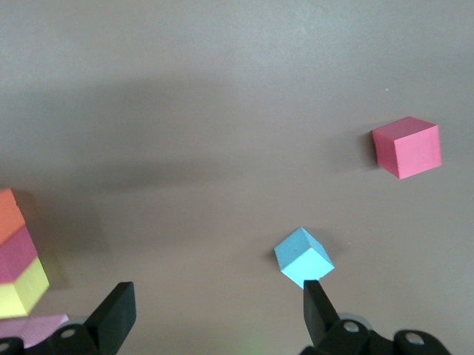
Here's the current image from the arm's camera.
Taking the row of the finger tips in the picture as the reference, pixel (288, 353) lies below it.
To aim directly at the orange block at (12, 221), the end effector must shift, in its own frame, down.
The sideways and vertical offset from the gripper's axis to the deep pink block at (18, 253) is 31.1 cm to the left and 7.9 cm down.
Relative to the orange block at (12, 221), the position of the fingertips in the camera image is lower.
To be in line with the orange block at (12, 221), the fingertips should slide 31.4 cm to the left.
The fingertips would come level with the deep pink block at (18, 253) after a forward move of 24.9 cm.
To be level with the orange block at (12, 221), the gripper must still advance 24.7 cm.
